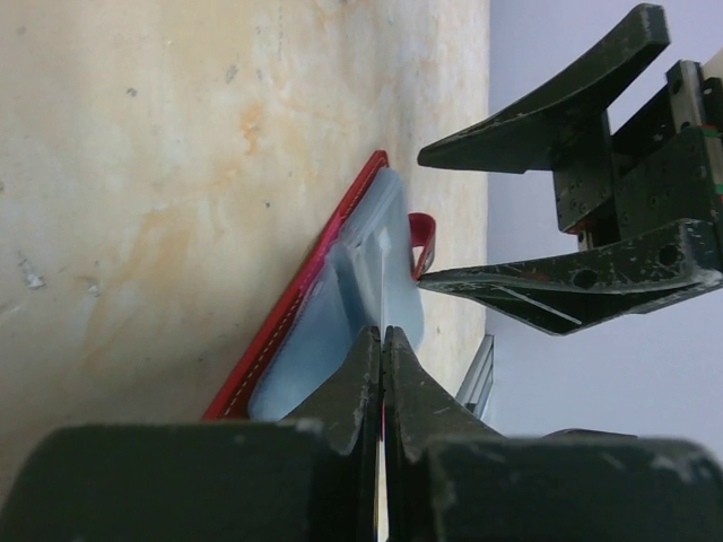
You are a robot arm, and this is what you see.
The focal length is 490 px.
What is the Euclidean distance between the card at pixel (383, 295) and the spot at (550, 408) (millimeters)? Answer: They're about 599 mm apart.
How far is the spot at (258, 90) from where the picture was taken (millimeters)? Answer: That's 137 mm.
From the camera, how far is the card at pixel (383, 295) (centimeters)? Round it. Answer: Its depth is about 20 cm.
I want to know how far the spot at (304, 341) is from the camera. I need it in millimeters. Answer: Roughly 152 mm from the viewpoint.
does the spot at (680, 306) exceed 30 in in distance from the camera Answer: no
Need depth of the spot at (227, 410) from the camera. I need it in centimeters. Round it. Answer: Maybe 12 cm.
